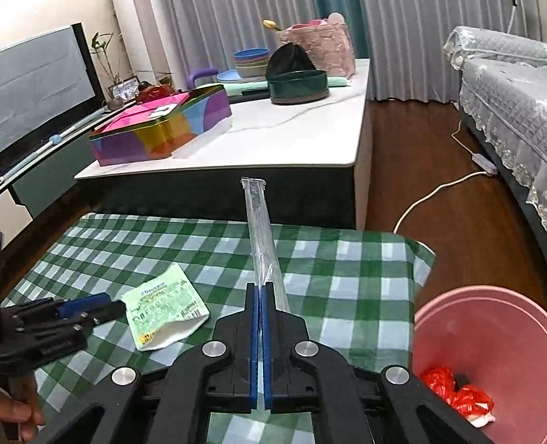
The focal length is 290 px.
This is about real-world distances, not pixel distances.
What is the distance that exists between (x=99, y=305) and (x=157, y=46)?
2.096m

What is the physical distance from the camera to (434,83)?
5.529ft

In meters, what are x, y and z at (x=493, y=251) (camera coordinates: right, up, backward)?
(0.629, -0.083, -0.650)

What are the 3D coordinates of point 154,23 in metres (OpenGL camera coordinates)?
(-0.833, 1.434, -1.598)

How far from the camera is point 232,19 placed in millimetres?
1811

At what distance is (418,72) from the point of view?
5.535 feet

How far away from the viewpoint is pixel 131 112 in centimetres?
56.0

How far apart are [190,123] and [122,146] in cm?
13.8

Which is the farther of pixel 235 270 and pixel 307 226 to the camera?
pixel 307 226

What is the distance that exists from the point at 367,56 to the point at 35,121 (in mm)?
2148

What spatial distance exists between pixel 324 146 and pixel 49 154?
4.665ft

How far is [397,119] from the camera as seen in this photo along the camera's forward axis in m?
1.569

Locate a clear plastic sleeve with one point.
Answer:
(261, 229)

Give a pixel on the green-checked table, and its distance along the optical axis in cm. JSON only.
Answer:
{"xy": [353, 262], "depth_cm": 33.8}

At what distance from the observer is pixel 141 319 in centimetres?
31.7

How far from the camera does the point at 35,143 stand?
3.700ft

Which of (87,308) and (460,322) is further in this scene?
(460,322)

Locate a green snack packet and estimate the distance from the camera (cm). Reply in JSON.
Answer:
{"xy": [164, 306], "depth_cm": 32.9}

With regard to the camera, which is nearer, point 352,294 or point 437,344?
point 352,294

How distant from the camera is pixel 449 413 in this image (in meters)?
0.050
